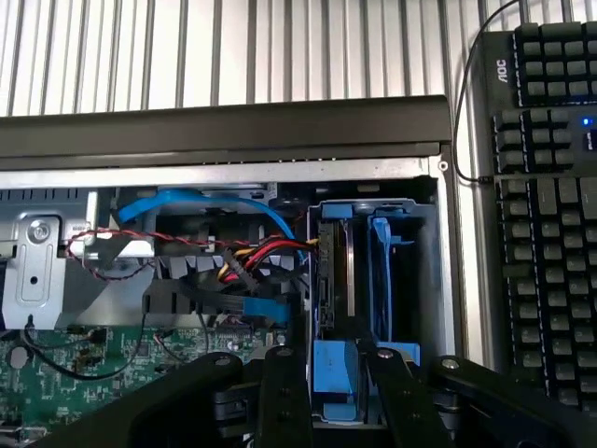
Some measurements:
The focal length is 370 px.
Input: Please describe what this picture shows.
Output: A black gripper is positioned over an opened computer case containing a circuit board, cables and blue plastic parts, on a ribbed metallic surface.
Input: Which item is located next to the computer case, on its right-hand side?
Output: A keyboard is next to the computer case on its right-hand side.
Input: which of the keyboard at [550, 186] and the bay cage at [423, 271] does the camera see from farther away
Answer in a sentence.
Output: I'd go with the keyboard.
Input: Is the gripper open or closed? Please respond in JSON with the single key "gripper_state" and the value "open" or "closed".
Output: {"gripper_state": "open"}
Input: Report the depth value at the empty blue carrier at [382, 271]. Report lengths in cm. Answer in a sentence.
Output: I'd estimate 23.1 cm.
